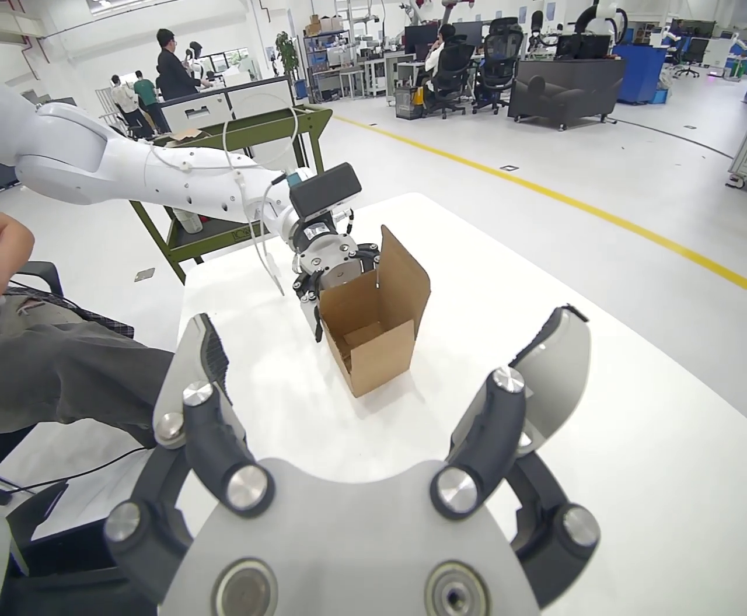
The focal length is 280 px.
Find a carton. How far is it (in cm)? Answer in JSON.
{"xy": [372, 315], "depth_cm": 39.2}
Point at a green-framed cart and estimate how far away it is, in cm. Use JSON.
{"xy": [180, 247], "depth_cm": 97.9}
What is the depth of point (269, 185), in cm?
38.5
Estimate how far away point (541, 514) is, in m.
0.07
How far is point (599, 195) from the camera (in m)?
1.77
